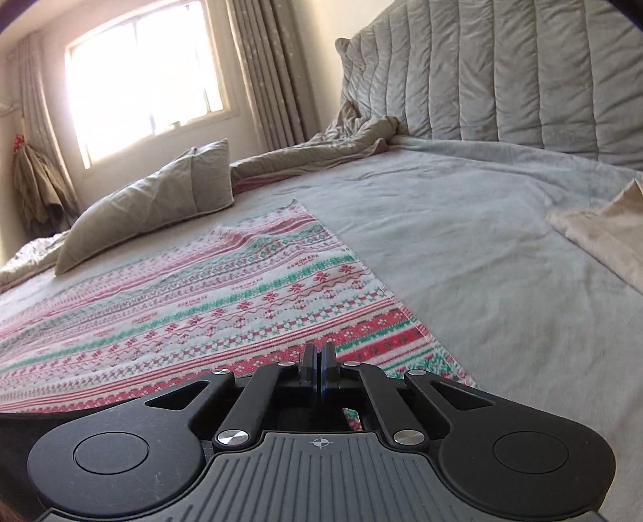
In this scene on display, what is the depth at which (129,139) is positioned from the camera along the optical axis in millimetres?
1962

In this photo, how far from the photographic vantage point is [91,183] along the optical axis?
1888 mm

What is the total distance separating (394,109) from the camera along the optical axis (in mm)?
953

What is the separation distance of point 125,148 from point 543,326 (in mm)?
2735

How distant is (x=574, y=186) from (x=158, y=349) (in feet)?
2.121

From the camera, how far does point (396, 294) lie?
25.7 cm

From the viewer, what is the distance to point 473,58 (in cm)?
54.6

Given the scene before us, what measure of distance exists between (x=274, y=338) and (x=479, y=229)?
0.270m

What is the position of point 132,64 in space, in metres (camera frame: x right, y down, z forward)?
(-1.636, -1.832, 1.677)

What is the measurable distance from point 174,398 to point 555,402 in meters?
0.184

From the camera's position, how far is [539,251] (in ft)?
0.842

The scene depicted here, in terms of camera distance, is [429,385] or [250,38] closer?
[429,385]

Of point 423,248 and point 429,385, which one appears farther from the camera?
point 423,248

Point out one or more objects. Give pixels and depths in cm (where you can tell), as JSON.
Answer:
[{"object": "rumpled duvet", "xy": [354, 137], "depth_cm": 99.5}, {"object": "grey sheet", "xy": [462, 225], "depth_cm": 34.9}, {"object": "pants", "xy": [60, 418]}, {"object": "blanket", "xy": [201, 305], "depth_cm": 31.2}, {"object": "beige cloth", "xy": [603, 237]}, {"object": "quilted headboard", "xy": [502, 68], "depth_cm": 47.5}]

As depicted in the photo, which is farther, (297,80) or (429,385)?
(297,80)

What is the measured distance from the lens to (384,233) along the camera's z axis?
1.233 ft

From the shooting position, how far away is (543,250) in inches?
10.09

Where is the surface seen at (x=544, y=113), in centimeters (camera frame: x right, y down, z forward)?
(45.4, -33.7, 42.1)
